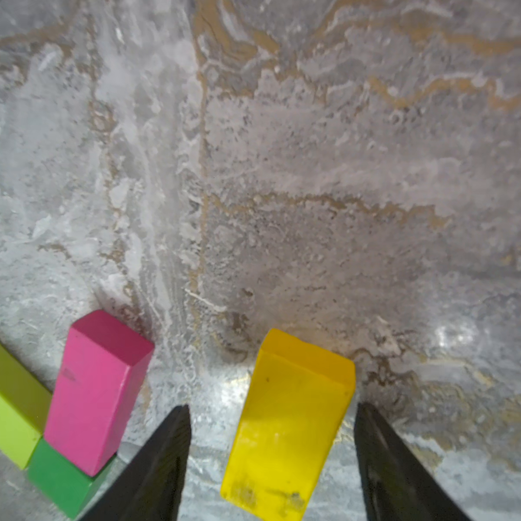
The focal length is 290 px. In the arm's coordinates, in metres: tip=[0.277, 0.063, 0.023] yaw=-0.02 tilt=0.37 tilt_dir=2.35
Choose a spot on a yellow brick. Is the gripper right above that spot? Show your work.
Yellow brick: at (290, 420)
Spot straight below the gripper: (277, 423)
Error right in the picture ≈ 0.004 m
Error up in the picture ≈ 0.002 m
Picture right, in the arm's axes = (cos(yaw), sin(yaw)) = (cos(-0.02), sin(-0.02)) = (1.000, -0.020)
Picture up, in the arm's axes = (-sin(yaw), cos(yaw)) = (0.020, 1.000)
Move = error right × picture right + error up × picture up = 0.004 × (1.000, -0.020) + 0.002 × (0.020, 1.000) = (0.004, 0.002) m
Target = tip + move = (0.277, 0.063) + (0.004, 0.002) = (0.281, 0.065) m
Length of the move = √(0.004² + 0.002²) = 0.004 m
Lined up (within 0.02 m)? 0.004 < 0.02, so yes
